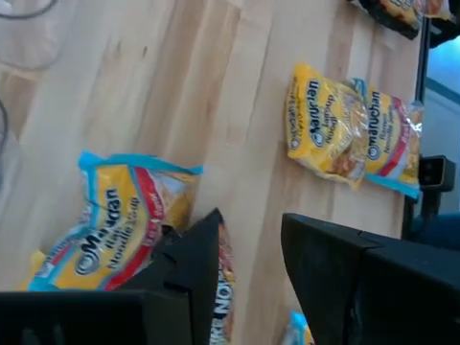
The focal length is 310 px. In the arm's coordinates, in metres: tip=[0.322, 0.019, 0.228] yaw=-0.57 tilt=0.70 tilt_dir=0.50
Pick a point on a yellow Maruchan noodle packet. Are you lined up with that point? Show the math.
Yellow Maruchan noodle packet: at (394, 115)
Where the gripper would land, going straight down: (157, 244)
Offset right in the picture ≈ 0.314 m
Offset up in the picture ≈ 0.176 m
Picture right, in the arm's axes = (cos(yaw), sin(yaw)) = (cos(-0.57), sin(-0.57)) = (0.842, -0.540)
Picture up, in the arm's axes = (-sin(yaw), cos(yaw)) = (0.540, 0.842)
Move = offset right × picture right + offset up × picture up = 0.314 × (0.842, -0.540) + 0.176 × (0.540, 0.842) = (0.359, -0.021) m
New position = tip + move = (0.322, 0.019) + (0.359, -0.021) = (0.681, -0.002) m
Length of the move = √(0.359² + (-0.021)²) = 0.360 m
Lined up (within 0.02 m)? 0.360 ≥ 0.02, so no
